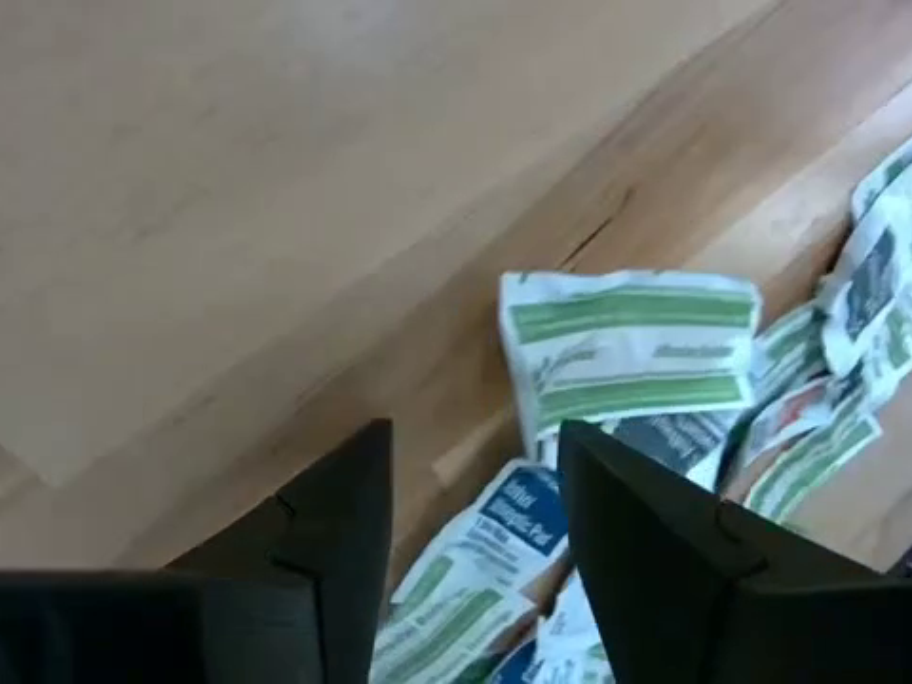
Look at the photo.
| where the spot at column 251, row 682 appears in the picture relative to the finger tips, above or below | below |
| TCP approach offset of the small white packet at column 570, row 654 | 4.3 cm |
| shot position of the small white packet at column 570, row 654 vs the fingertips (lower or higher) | lower |
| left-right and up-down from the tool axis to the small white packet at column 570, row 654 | 3.4 cm right and 9.3 cm down |
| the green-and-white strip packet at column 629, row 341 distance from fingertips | 4.5 cm |
